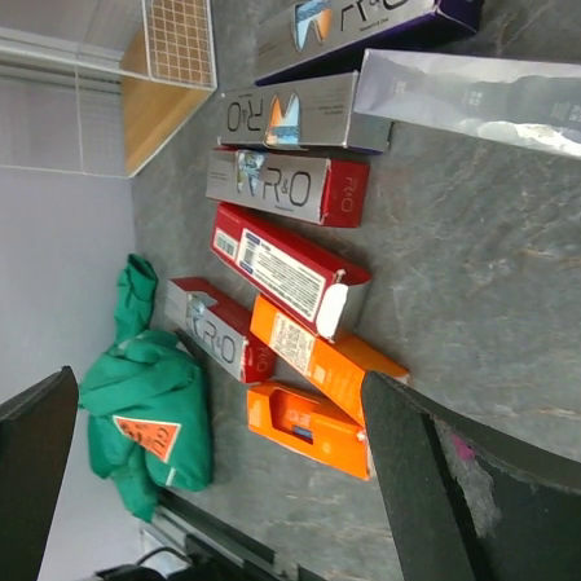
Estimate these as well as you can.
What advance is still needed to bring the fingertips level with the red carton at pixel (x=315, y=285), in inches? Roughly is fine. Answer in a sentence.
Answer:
Looking down the gripper's axis, the fingertips are behind the red carton at pixel (x=315, y=285) by 7 inches.
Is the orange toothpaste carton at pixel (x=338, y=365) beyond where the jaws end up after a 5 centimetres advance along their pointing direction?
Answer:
yes
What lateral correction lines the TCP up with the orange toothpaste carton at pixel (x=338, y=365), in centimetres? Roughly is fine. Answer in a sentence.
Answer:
Relative to the jaws, the side-to-side position of the orange toothpaste carton at pixel (x=338, y=365) is 9 centimetres to the right.
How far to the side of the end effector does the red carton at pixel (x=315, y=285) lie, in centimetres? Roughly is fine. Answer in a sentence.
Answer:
Laterally, the red carton at pixel (x=315, y=285) lies away from the gripper tips by 7 centimetres to the right.
